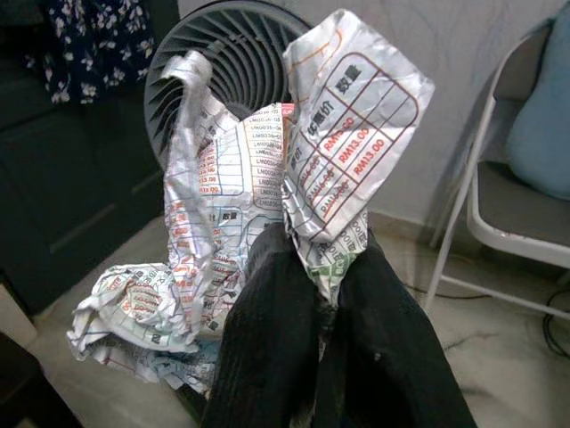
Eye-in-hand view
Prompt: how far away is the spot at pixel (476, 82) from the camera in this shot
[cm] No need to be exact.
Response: 91cm

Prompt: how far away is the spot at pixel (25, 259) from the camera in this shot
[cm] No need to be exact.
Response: 89cm

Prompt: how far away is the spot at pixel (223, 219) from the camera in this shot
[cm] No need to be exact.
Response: 10cm

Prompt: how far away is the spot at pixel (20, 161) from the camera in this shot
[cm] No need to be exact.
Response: 84cm

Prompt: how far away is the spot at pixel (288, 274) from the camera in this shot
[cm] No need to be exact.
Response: 6cm

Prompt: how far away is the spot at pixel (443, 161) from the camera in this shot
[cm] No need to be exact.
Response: 103cm

